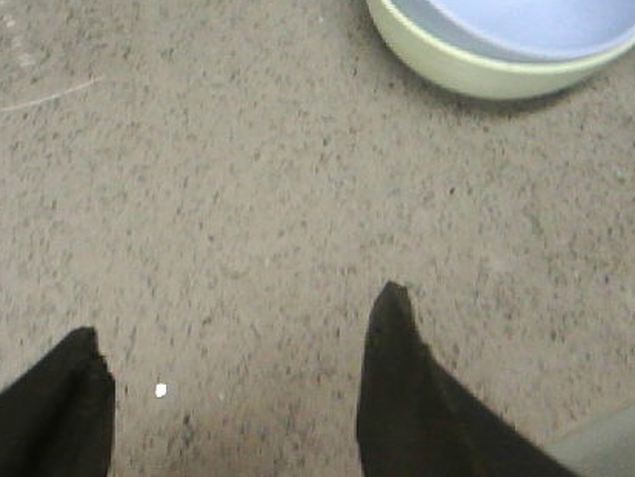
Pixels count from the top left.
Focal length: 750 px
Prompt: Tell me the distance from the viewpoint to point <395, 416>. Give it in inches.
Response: 4.4 inches.

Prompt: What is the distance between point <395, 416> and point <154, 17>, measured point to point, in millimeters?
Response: 305 millimeters.

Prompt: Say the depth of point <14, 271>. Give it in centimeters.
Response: 30.7 centimeters.

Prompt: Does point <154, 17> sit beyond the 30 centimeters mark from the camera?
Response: Yes.

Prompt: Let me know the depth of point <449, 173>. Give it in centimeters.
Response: 34.7 centimeters.

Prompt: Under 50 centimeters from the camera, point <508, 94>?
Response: Yes.

